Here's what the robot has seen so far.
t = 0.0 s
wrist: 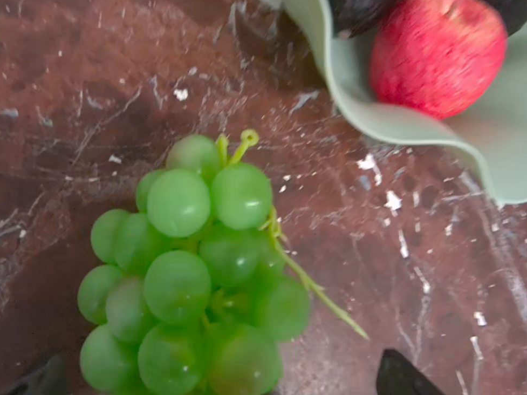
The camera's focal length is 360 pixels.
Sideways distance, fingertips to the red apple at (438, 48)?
It's 9.8 cm right.
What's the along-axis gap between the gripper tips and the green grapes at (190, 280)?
About 1.5 cm.
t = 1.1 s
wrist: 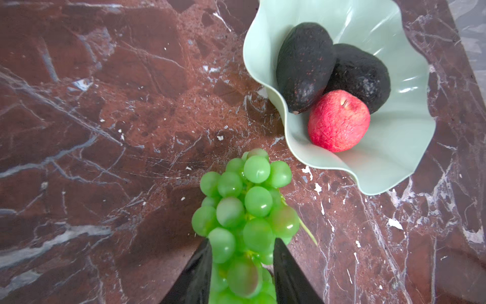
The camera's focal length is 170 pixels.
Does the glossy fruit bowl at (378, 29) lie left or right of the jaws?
My answer: right.
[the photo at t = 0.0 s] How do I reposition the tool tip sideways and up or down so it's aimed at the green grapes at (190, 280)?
It needs 0.7 cm left and 1.6 cm up.
